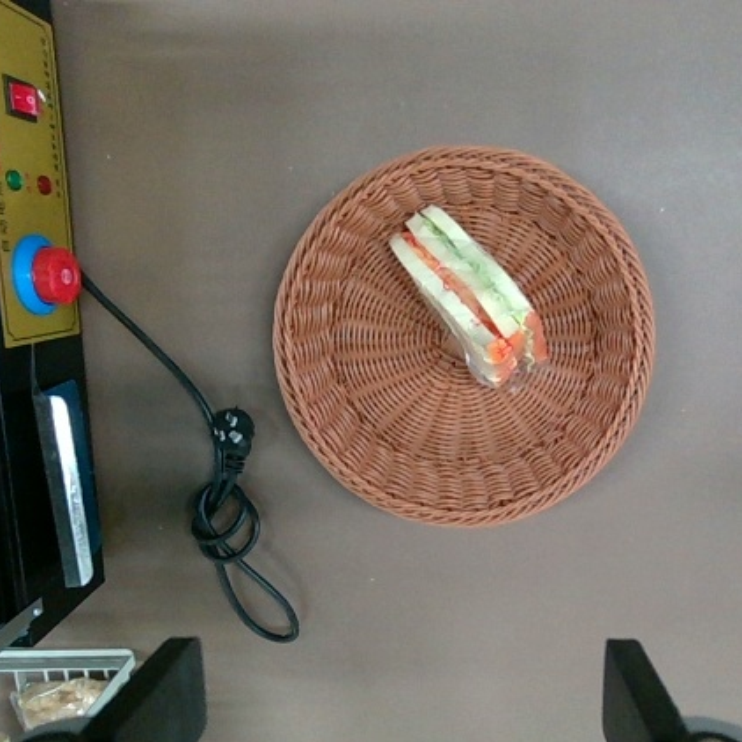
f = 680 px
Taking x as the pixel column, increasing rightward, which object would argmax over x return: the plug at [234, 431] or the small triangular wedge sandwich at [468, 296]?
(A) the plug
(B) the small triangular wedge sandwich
B
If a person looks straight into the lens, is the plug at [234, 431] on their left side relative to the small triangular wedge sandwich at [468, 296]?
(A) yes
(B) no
B
